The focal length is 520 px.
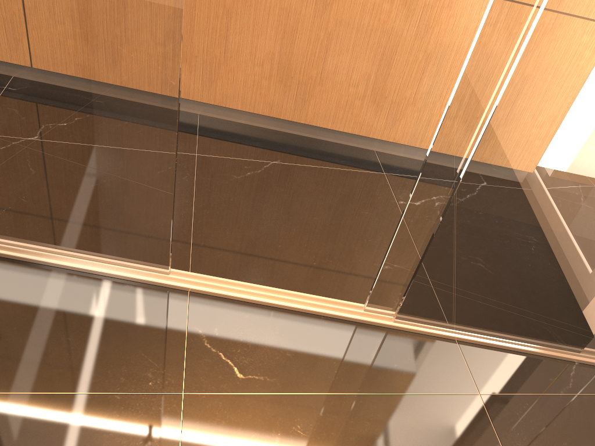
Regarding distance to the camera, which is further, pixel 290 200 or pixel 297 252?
pixel 290 200

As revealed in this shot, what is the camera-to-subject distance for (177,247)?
204cm

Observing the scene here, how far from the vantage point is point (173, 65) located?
1.39 meters

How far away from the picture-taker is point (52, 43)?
1378 mm

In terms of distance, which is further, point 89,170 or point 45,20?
point 89,170

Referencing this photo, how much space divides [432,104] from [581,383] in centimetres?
149

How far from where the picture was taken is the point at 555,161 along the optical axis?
1466mm

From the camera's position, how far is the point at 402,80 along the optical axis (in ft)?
8.63

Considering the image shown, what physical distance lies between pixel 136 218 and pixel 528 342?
151cm

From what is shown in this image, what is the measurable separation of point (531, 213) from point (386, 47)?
130cm

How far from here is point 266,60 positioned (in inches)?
103

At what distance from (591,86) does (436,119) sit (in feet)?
4.74

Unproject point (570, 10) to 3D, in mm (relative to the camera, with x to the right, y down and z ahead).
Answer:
(645, -501, 1215)

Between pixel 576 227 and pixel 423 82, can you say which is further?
pixel 423 82

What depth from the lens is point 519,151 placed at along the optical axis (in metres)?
1.45

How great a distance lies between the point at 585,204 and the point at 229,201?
4.64 ft

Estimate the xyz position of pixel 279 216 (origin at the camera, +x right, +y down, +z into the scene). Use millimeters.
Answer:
(-82, -27, 2316)

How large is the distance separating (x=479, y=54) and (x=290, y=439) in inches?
46.9

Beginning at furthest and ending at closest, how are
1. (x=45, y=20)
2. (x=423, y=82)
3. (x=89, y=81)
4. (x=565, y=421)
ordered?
1. (x=423, y=82)
2. (x=565, y=421)
3. (x=89, y=81)
4. (x=45, y=20)

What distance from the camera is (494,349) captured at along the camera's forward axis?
6.40 ft

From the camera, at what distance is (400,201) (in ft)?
8.56

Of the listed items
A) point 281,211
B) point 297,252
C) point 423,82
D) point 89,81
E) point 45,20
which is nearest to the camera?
point 45,20

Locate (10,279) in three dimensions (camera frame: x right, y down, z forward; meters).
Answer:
(-0.98, 0.19, 1.76)
